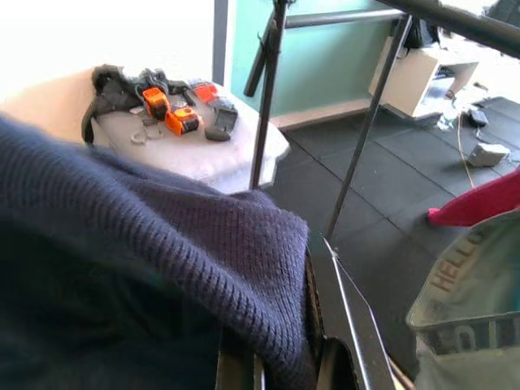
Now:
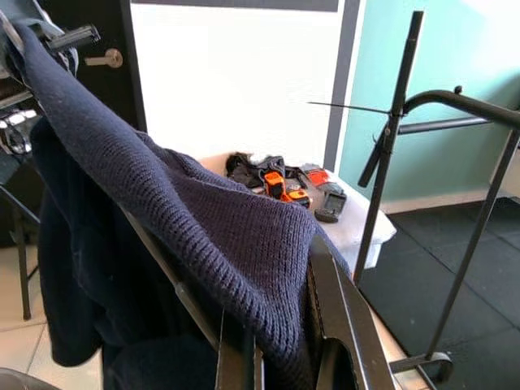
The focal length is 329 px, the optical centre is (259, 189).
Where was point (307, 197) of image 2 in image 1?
[195, 115]
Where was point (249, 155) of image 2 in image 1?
[120, 67]
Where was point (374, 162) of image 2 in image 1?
[260, 65]
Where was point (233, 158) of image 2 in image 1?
[101, 72]
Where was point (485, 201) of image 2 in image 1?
[368, 109]
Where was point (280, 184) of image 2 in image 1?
[163, 101]
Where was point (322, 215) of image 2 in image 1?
[213, 134]
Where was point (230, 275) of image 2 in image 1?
on the gripper
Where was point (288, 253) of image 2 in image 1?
on the gripper
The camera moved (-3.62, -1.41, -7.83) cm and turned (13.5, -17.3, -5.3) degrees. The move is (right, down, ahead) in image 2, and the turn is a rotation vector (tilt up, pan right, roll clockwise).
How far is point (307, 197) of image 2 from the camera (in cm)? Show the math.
Same point in image 1: (195, 115)
Lens distortion: small
With the camera's turn undone = (195, 115) rotated by (-13.5, 17.3, 5.3) degrees = (299, 194)
Parallax in x = 299 − 307 = -8 px, too small to triangulate
Estimated depth ≈ 115.1 cm
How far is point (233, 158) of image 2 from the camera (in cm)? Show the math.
Same point in image 1: (101, 72)
Lens distortion: small
With the camera's turn undone = (101, 72) rotated by (-13.5, 17.3, 5.3) degrees = (222, 153)
Parallax in x = 222 − 233 = -11 px
Pixels from centre = 222 − 259 = -37 px
Depth = (focal length × move right − pixels from centre × move ahead) ÷ parallax = (329 × (-3.62) − (-37) × (-7.83)) ÷ (-11) = (-1190.98 − 289.71) ÷ (-11) = -1480.69 ÷ (-11) = 134.6 cm
